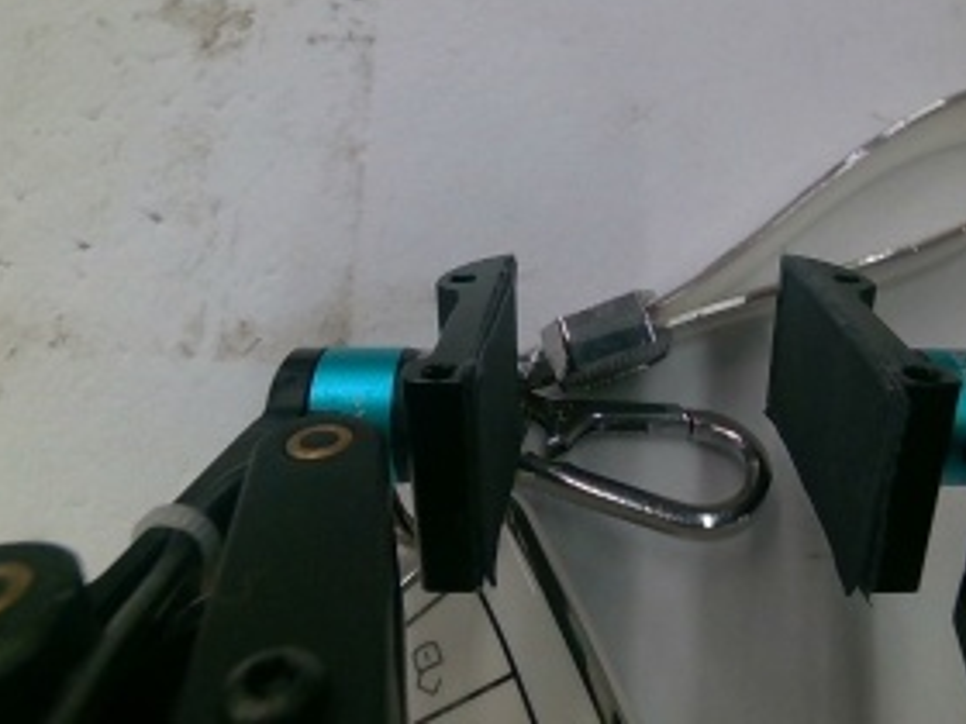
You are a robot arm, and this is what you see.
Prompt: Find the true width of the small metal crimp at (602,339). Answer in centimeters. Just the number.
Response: 1.1

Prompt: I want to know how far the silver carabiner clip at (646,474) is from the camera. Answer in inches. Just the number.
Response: 4.7

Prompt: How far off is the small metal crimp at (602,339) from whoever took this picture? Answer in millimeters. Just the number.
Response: 119

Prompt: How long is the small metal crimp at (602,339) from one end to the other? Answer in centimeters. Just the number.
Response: 1.8

